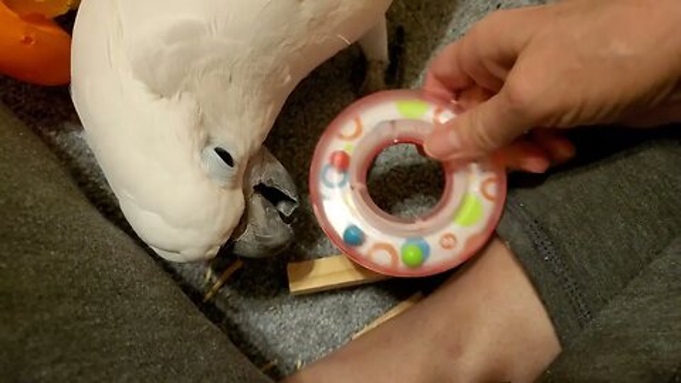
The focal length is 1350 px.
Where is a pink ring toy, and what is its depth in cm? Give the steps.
Location: (382, 227)
Edges: (327, 129), (474, 253)
Span in the image = √((474 − 327)² + (253 − 129)²) = 192 px
True span ≈ 9.3 cm
Distance from the camera = focal length × true span / span in the image = 1350 × 9.3 / 192 = 65.4 cm
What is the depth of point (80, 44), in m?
0.598
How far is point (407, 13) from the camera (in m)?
0.735
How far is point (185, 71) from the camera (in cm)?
57.4
